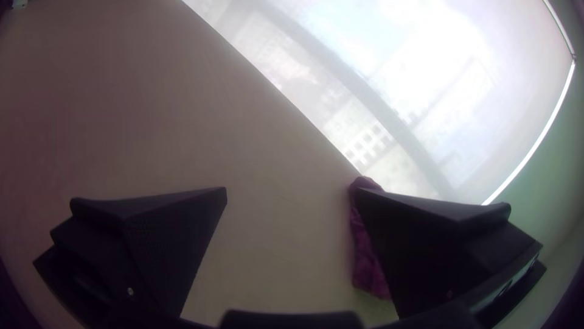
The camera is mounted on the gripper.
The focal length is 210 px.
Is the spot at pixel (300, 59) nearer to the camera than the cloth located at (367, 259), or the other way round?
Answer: the cloth located at (367, 259)
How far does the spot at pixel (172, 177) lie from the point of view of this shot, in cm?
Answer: 18.2 cm
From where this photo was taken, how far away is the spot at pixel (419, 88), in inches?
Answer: 22.5 in
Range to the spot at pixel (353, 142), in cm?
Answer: 70.2 cm
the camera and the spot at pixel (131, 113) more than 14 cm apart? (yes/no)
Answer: yes
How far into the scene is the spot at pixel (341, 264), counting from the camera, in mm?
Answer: 249 mm
